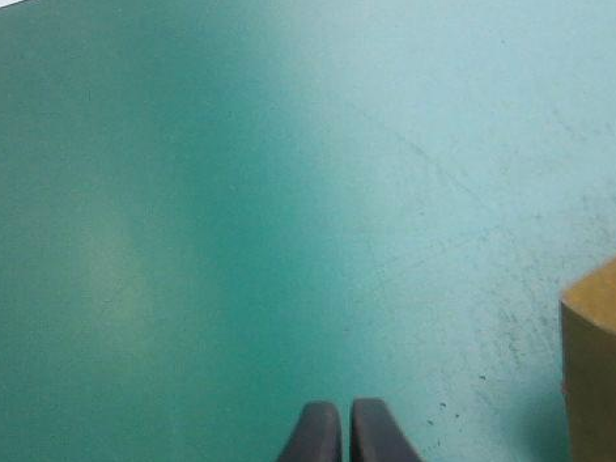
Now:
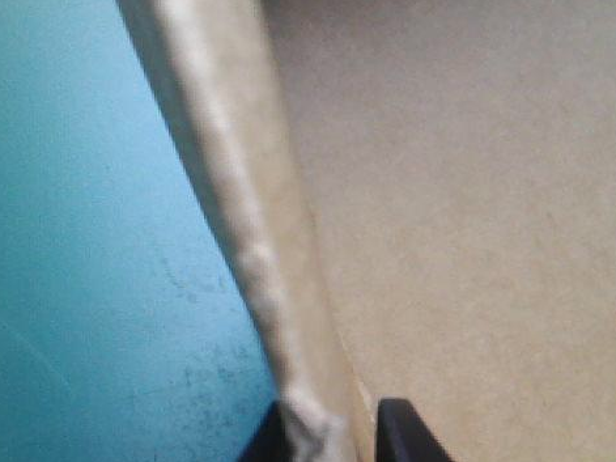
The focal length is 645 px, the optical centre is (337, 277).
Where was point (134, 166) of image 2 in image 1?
[525, 37]
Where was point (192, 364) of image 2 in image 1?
[589, 192]
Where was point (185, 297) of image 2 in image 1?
[578, 139]
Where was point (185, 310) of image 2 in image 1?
[579, 149]
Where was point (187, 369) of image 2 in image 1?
[585, 196]
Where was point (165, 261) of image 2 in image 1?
[558, 110]
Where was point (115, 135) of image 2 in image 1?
[508, 13]
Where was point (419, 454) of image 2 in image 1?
on the gripper
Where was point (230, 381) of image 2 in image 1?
out of view
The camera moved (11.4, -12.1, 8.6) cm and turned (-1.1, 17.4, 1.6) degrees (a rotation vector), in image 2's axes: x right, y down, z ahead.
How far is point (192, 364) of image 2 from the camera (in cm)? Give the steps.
In image 1: (589, 192)
Lens distortion: small
Corrected for the turn = (589, 192) rotated by (1.1, -17.4, -1.6) degrees = (379, 181)
Disparity in x = 379 - 192 = 187 px
Pixels from centre = 379 - 337 = 42 px
Depth = (focal length × move right - pixels from centre × move ahead) / disparity = (645 × 11.4 - 42 × 8.6) / 187 = (7353 - 361.2) / 187 = 6991.8 / 187 = 37.4 cm
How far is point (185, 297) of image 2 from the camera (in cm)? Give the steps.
In image 1: (578, 139)
Lens distortion: small
Corrected for the turn = (578, 139) rotated by (1.1, -17.4, -1.6) degrees = (369, 131)
Disparity in x = 369 - 185 = 184 px
Pixels from centre = 369 - 337 = 32 px
Depth = (focal length × move right - pixels from centre × move ahead) / disparity = (645 × 11.4 - 32 × 8.6) / 184 = (7353 - 275.2) / 184 = 7077.8 / 184 = 38.5 cm
